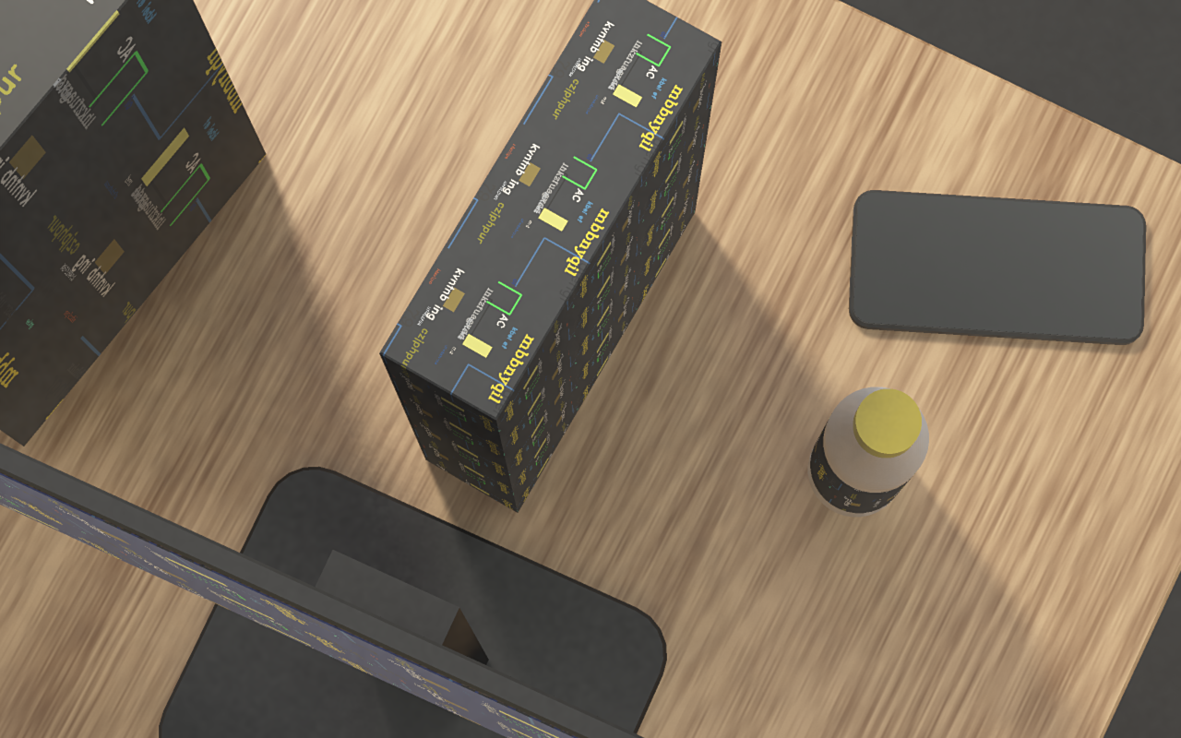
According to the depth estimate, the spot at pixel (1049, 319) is 1.26 m from the camera.
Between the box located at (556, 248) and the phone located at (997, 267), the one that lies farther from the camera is the phone.
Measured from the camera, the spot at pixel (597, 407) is 1.26 m away.
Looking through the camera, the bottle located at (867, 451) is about 1.11 m away.
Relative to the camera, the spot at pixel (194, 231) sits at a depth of 1.26 m.
